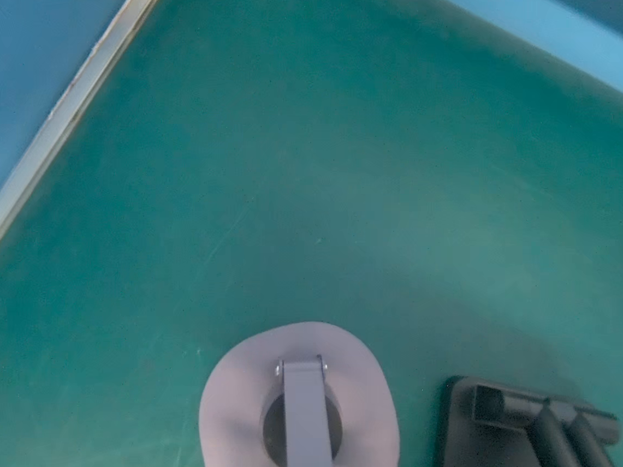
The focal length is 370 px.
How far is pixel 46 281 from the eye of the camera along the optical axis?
15.4 cm

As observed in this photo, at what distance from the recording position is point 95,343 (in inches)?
5.82

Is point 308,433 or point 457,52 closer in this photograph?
point 308,433

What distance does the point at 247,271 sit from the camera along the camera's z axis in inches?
6.48

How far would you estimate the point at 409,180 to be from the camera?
0.618 ft

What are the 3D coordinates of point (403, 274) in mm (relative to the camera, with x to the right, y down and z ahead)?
(43, 20, 172)

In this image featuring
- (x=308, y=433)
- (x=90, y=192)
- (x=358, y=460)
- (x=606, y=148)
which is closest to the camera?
(x=308, y=433)

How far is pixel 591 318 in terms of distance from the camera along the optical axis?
17.6cm

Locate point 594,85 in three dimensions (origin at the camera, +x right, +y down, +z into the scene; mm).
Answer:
(154, -73, 218)

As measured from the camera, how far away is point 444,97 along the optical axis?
206 millimetres

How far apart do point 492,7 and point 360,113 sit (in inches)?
3.60

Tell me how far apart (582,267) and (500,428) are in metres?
0.088

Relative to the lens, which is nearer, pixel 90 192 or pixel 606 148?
pixel 90 192

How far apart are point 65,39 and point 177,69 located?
5.8cm

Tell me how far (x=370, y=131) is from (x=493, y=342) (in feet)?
0.370

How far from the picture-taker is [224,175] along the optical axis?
7.02 inches

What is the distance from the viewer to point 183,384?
0.479ft

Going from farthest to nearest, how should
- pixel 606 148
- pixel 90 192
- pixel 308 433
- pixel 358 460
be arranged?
1. pixel 606 148
2. pixel 90 192
3. pixel 358 460
4. pixel 308 433

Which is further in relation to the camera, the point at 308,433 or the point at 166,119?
the point at 166,119

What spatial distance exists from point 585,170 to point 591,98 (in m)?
0.041

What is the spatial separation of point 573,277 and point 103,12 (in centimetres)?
26.6

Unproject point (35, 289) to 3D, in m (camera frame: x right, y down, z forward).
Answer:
(-0.118, 0.023, 0.153)

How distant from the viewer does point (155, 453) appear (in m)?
0.137
